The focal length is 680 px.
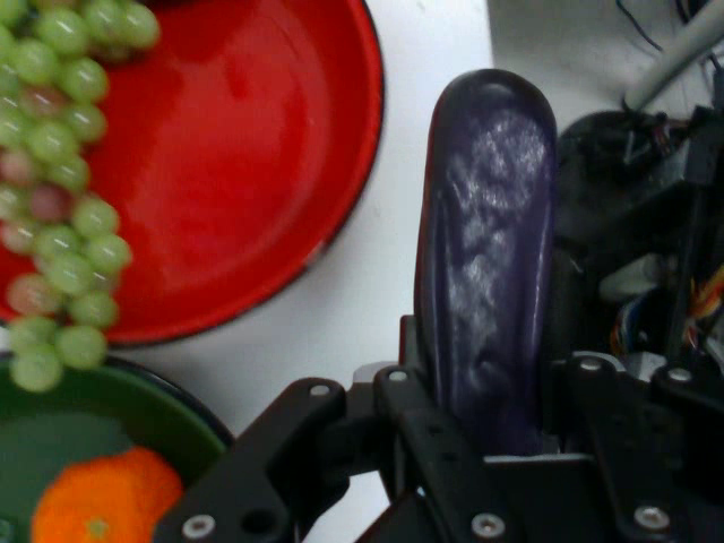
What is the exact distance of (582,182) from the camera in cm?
80.3

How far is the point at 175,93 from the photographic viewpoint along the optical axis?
34.9cm

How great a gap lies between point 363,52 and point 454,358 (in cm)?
19.4

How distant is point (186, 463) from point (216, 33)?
211 millimetres

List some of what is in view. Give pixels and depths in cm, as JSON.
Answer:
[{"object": "red plate", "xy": [250, 147], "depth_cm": 34.6}, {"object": "eggplant", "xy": [488, 249], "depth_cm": 16.9}]

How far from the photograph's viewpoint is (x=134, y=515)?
27.0 centimetres

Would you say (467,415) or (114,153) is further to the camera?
(114,153)

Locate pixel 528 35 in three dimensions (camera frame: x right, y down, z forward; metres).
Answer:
(0.248, -0.351, 1.028)

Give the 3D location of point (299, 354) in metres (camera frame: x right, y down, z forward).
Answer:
(-0.031, 0.041, 0.334)

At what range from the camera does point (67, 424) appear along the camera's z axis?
1.041 feet

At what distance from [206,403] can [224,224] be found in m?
0.088

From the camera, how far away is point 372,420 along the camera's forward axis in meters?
0.147

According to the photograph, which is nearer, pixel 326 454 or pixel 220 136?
pixel 326 454

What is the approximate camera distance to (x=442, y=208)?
17.1cm

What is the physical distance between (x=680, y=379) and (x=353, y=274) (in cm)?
20.5

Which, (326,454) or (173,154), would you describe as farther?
(173,154)

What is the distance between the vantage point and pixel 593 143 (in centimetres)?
80.9

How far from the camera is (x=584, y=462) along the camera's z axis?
11.8 centimetres
